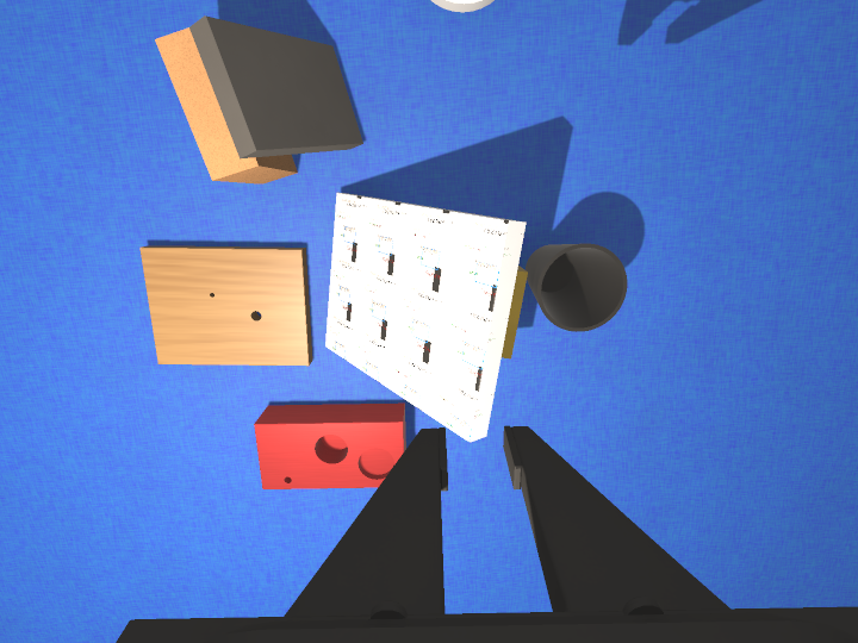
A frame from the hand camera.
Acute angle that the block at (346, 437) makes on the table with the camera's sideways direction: 1 deg
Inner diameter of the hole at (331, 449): 0.032 meters
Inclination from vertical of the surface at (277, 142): 27 deg
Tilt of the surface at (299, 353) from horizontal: 0 deg
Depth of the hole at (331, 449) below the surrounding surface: 0.025 meters
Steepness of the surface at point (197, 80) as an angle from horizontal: 0 deg
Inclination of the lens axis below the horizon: 74 deg
